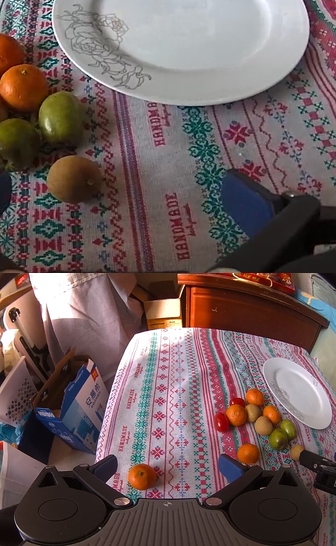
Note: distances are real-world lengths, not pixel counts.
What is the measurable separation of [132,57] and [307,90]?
124 mm

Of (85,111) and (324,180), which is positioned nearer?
(324,180)

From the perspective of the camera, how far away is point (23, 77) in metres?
0.21

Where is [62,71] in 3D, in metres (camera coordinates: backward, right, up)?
(-0.243, -0.073, 0.045)

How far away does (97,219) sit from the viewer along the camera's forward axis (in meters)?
0.19

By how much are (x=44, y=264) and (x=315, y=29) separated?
0.832 feet

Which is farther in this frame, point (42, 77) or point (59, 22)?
point (59, 22)

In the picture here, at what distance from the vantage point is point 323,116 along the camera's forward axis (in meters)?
0.23

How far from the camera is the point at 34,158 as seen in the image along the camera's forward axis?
198mm

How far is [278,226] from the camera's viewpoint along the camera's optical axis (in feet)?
0.26

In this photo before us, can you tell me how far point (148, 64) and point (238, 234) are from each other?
0.411ft

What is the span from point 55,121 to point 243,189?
0.402ft

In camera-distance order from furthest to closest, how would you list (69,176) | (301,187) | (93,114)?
(93,114) → (301,187) → (69,176)

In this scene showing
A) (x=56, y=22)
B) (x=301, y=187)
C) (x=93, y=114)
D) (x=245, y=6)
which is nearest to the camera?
(x=301, y=187)

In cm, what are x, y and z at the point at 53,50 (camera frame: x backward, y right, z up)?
(-25.2, -8.4, 6.3)

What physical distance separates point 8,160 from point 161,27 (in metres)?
0.15

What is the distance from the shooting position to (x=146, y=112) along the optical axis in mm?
223

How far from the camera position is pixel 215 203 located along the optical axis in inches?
7.76

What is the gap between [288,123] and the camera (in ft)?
0.74

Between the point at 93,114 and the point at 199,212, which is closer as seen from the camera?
the point at 199,212

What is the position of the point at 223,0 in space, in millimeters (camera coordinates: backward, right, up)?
(-283, 49, 110)

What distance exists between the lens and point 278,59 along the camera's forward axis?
0.781 ft

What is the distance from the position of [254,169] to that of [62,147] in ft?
0.37
